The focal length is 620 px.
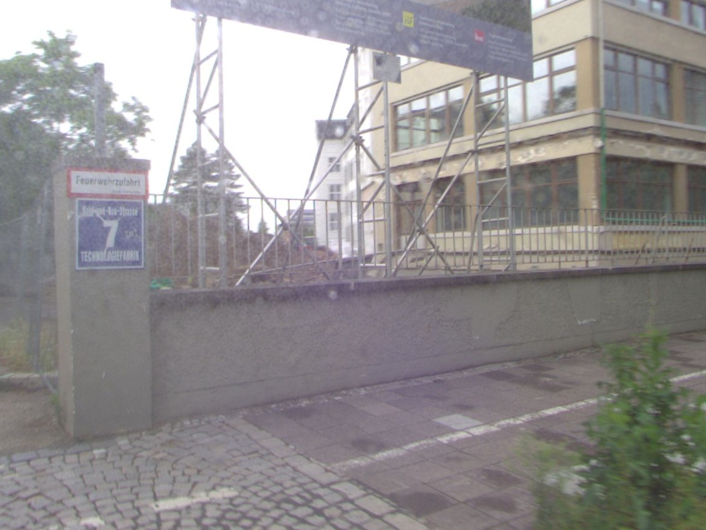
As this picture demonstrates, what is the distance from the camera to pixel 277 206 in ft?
18.2

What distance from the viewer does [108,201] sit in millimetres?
4429

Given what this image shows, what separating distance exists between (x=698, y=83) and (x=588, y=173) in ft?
33.1

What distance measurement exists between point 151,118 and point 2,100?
653 centimetres

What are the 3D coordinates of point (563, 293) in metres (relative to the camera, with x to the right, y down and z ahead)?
(2.51, 0.32, 7.69)

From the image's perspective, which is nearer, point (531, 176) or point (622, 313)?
point (622, 313)

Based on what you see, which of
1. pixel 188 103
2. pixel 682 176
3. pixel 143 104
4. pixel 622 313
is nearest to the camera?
pixel 188 103

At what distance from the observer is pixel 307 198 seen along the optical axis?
273 inches

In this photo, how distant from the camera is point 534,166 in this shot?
26.0 meters

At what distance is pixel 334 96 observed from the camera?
7.33m

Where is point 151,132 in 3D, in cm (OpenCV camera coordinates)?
(-990, -625, 2960)

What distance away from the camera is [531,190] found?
26.3 meters

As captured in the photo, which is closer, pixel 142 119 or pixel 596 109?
pixel 596 109

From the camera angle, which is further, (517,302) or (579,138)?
(579,138)

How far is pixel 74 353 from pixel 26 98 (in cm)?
2403

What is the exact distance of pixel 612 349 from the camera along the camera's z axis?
8.09 m

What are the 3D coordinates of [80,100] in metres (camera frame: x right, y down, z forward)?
(-13.13, -7.58, 28.68)

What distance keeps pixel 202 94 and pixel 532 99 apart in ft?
97.6

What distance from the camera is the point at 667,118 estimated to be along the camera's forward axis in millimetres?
27357

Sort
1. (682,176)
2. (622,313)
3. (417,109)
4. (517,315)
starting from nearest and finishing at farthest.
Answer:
(517,315) < (622,313) < (682,176) < (417,109)

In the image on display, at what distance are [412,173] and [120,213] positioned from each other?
27769 mm

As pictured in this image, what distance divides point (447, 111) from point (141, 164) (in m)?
26.9

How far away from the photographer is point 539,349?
7.47 m
